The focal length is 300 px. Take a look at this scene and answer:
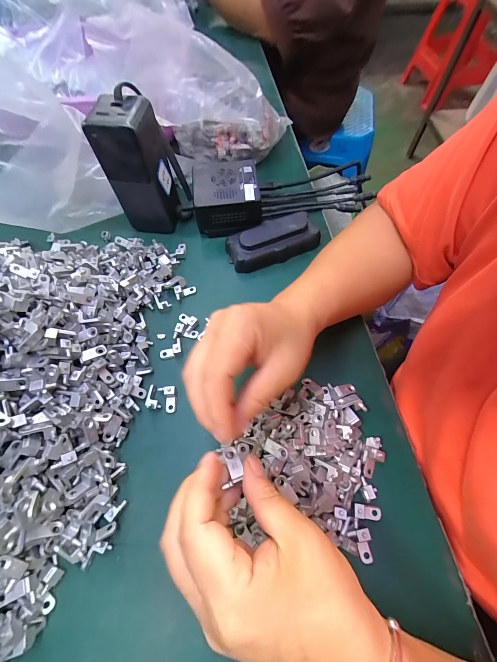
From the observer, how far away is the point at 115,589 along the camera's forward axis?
22.6 cm

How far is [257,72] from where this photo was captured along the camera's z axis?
50.3 centimetres

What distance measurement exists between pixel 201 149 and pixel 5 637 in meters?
0.495

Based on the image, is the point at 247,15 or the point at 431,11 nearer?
the point at 247,15

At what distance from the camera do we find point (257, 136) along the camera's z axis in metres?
0.379

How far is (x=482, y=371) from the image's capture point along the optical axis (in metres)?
0.205

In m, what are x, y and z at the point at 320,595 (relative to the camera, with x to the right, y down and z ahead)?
(0.033, 0.121, 0.137)

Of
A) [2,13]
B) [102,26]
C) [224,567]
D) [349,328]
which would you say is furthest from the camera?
[2,13]

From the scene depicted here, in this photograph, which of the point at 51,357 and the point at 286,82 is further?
the point at 286,82

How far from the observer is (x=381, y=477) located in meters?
0.249

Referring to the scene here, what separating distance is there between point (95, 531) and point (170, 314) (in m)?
0.202

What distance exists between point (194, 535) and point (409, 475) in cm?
19.7

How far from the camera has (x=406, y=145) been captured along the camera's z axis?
1.304 meters

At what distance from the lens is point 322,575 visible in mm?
141

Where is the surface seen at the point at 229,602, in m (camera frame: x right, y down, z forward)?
(-0.008, 0.115, 0.127)

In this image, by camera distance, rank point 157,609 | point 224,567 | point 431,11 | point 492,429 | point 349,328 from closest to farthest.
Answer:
point 224,567, point 492,429, point 157,609, point 349,328, point 431,11

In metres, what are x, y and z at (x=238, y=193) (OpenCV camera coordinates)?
(-0.011, -0.156, 0.340)

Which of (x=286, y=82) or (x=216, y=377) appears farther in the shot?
(x=286, y=82)

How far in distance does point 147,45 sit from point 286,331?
426 mm

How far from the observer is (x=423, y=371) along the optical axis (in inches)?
9.87

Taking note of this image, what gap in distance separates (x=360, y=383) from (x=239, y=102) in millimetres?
349

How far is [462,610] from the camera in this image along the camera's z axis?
21.5 cm

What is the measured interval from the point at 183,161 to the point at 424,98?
1.554m
